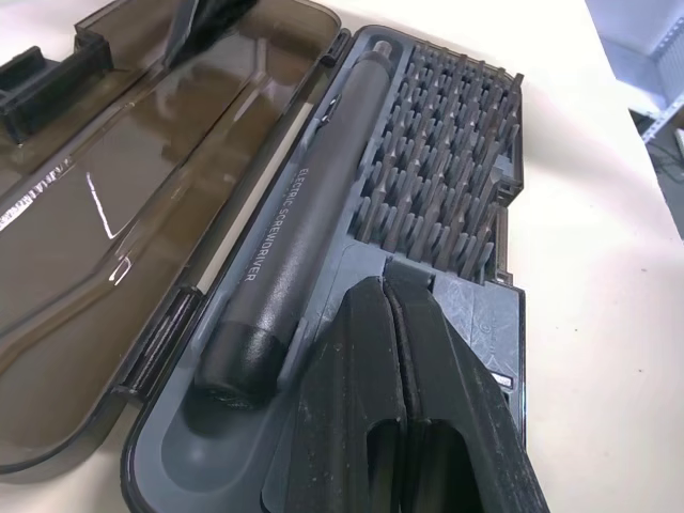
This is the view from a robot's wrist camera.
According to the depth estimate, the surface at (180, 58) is sixteen centimetres from the camera.
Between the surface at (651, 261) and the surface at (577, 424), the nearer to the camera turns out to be the surface at (577, 424).
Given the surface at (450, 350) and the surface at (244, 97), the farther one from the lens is the surface at (244, 97).
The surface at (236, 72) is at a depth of seventeen centimetres.
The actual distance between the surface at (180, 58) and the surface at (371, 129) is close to eight centimetres.
